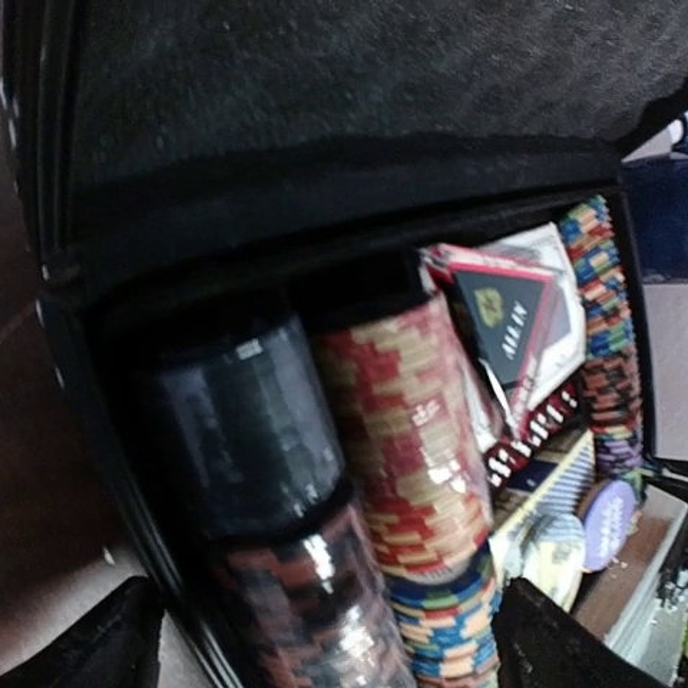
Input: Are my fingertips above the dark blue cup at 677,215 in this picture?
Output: nope
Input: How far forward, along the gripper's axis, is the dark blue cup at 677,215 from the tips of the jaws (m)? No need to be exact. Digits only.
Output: 0.17
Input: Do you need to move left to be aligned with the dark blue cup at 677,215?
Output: nope
